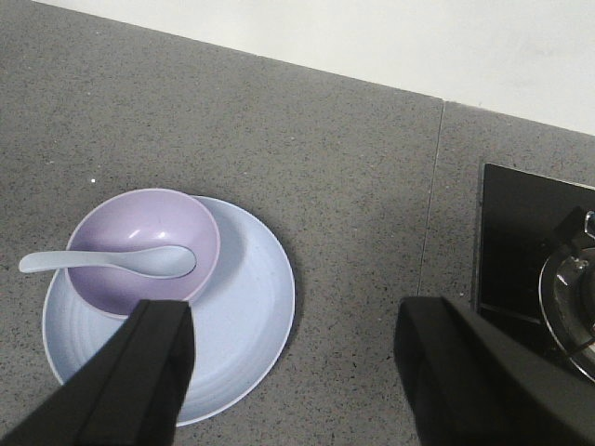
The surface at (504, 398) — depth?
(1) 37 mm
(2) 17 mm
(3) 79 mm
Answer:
3
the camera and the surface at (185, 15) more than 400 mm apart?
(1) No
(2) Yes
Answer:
2
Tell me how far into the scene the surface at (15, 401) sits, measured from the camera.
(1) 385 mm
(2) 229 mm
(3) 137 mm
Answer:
1
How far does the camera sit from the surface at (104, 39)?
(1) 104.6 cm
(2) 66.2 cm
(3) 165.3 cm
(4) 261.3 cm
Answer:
2
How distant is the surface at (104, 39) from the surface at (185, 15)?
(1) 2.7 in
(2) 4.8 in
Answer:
2
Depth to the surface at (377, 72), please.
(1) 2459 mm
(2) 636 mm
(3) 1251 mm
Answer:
2
